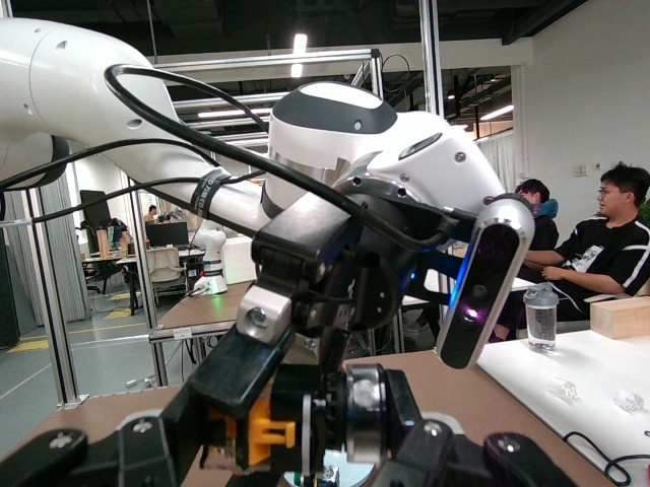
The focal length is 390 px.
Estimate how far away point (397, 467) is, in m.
0.089
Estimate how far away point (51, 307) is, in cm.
109.0
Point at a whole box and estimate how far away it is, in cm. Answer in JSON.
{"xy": [620, 319], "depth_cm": 121.2}
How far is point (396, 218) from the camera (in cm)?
23.2
